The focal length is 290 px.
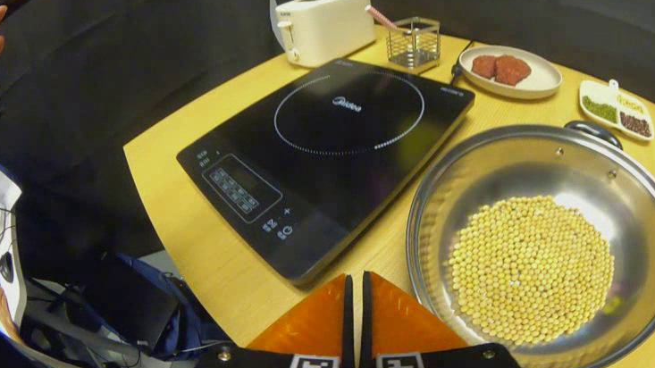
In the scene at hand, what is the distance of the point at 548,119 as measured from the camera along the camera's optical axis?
336 millimetres

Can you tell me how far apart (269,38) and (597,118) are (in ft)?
3.636

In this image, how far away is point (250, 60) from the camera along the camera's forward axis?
1055mm

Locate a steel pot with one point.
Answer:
(619, 188)

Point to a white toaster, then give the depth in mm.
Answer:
(324, 23), 483 mm

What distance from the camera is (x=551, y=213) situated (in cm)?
23.2

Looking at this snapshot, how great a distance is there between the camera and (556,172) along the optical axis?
24.2cm

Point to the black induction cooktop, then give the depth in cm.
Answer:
(324, 153), 30.1 cm

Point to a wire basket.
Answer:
(412, 43)

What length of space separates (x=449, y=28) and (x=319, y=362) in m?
0.814

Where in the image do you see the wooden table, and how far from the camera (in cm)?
[181, 188], 36.2 cm

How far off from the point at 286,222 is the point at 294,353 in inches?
6.66

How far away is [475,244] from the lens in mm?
236

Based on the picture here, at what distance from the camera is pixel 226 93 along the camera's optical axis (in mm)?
551

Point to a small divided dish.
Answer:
(617, 110)

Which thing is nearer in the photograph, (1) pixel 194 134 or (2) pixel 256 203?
(2) pixel 256 203

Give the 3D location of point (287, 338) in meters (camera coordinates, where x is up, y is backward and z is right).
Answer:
(-0.063, -0.089, -0.016)

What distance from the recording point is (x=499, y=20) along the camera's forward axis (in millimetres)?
485

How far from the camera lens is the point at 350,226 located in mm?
235

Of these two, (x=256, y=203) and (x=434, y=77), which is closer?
(x=256, y=203)

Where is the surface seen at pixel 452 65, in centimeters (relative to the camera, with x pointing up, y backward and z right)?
(26.8, -49.0, 24.9)

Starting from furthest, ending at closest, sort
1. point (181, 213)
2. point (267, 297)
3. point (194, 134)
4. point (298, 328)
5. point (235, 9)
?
point (235, 9), point (194, 134), point (181, 213), point (267, 297), point (298, 328)

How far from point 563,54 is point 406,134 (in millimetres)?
517
